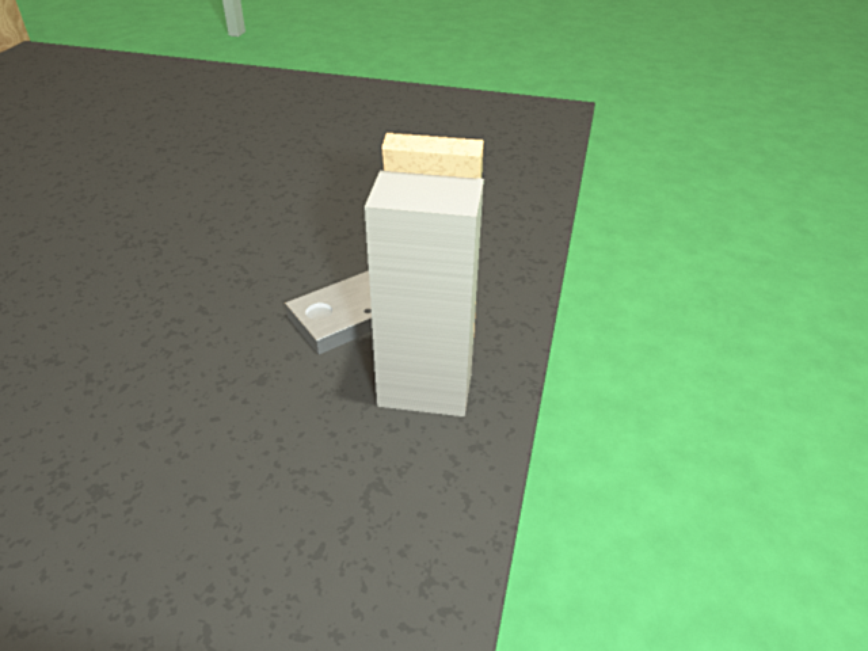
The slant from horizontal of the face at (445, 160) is 81 deg.
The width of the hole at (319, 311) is 2.7 centimeters.
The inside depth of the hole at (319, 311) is 0.5 centimeters.
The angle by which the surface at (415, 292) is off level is 90 deg.
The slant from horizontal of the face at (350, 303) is 0 deg.
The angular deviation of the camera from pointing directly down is 49 deg.
